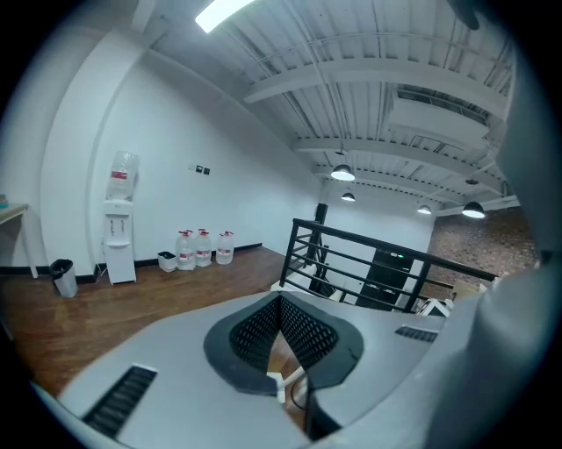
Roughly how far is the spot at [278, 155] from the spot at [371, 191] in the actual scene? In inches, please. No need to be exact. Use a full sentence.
The distance of the spot at [278, 155] from the spot at [371, 191] is about 156 inches.
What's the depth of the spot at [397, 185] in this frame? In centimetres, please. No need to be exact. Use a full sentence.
The spot at [397, 185] is at a depth of 316 centimetres.
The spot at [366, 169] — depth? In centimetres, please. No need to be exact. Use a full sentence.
The camera sees the spot at [366, 169] at a depth of 357 centimetres.
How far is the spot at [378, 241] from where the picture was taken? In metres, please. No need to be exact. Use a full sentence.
From the viewpoint of this photo, the spot at [378, 241] is 1.04 metres away.
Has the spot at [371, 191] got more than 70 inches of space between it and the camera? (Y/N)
Y
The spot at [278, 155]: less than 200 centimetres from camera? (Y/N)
N
